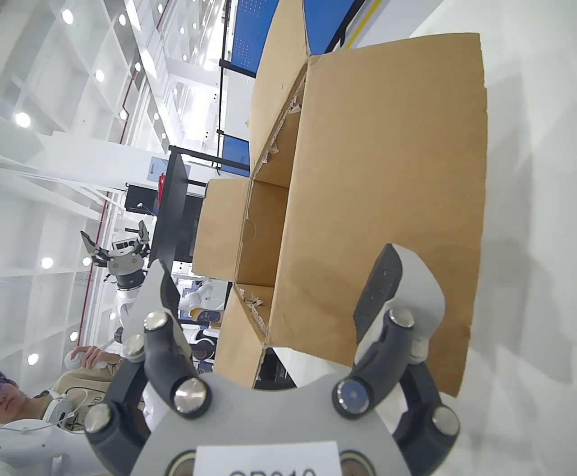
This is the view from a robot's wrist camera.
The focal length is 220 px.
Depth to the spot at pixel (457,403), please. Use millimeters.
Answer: 162mm
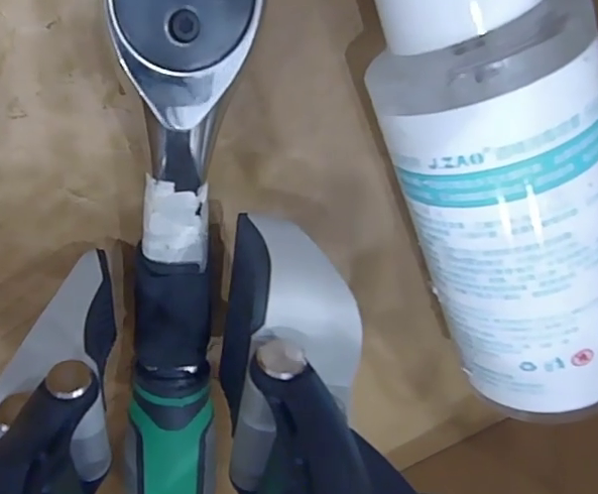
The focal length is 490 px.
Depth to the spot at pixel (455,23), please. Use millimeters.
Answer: 86mm
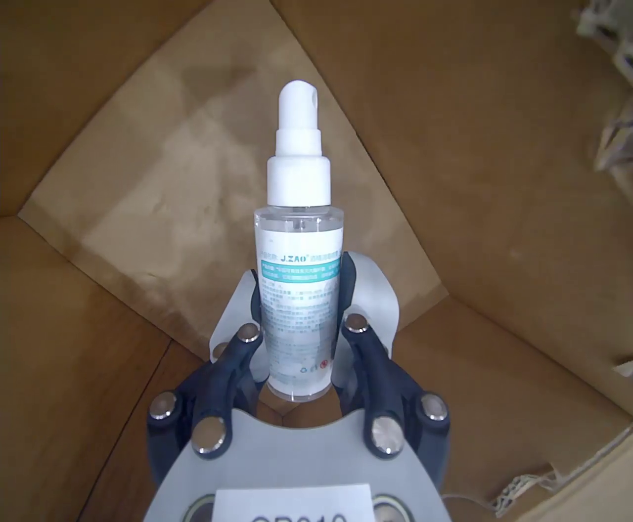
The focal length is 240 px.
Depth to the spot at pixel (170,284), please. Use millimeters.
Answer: 186mm
